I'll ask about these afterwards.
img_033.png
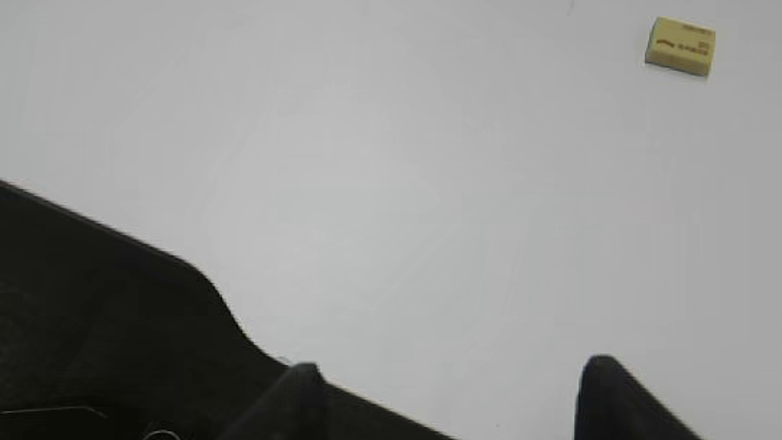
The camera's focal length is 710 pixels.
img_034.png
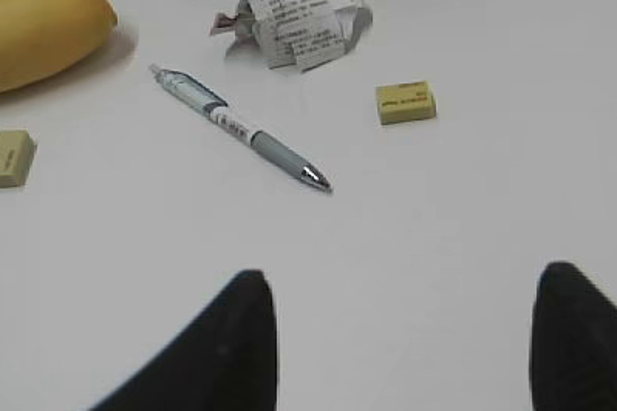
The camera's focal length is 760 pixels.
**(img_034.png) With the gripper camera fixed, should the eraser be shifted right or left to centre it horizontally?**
Right.

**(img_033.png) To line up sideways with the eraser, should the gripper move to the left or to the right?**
Right.

